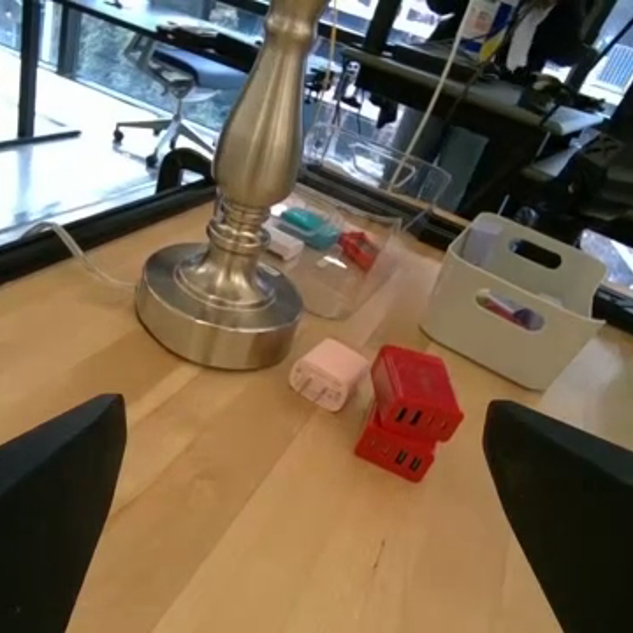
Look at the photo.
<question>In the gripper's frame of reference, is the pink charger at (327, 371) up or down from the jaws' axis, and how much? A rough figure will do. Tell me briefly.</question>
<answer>You'd move 11 centimetres down.</answer>
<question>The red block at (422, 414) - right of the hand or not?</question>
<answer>yes</answer>
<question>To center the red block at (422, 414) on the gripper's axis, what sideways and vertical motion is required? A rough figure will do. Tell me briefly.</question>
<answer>Go 9 centimetres right and 11 centimetres down.</answer>
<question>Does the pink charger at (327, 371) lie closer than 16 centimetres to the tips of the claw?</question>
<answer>no</answer>
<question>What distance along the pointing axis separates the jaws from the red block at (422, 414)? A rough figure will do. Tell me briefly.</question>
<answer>I'd say 21 centimetres.</answer>
